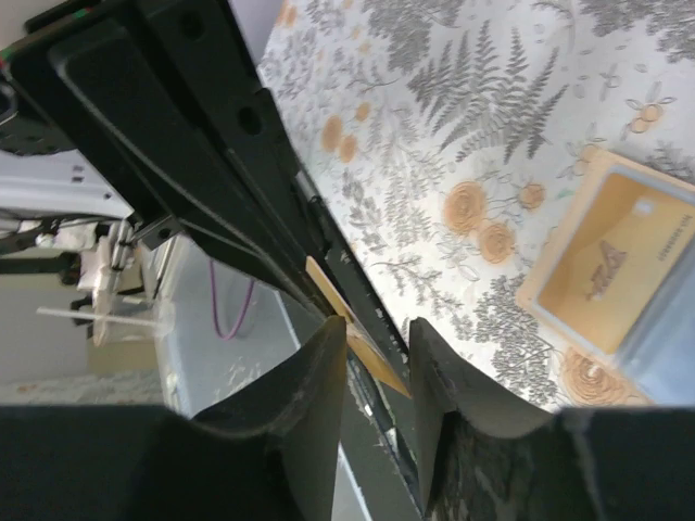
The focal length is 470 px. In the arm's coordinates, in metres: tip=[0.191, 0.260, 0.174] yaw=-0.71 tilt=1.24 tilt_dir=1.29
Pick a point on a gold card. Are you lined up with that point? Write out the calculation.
Gold card: pixel (639, 225)
Where the gripper would land, going straight down: (617, 330)
Offset right in the image: about 0.017 m
Offset up in the image: about 0.054 m
Image right, in the arm's axes = (cos(yaw), sin(yaw)) = (cos(-0.71), sin(-0.71)) = (0.758, -0.652)
Image up, in the arm's axes = (-sin(yaw), cos(yaw)) = (0.652, 0.758)
Move = offset right * image right + offset up * image up = 0.017 * (0.758, -0.652) + 0.054 * (0.652, 0.758) = (0.048, 0.030) m
New position = tip + move = (0.191, 0.260) + (0.048, 0.030) = (0.239, 0.290) m
Distance to move = sqrt(0.048^2 + 0.030^2) = 0.057 m
Lined up (within 0.02 m)? 0.057 >= 0.02, so no
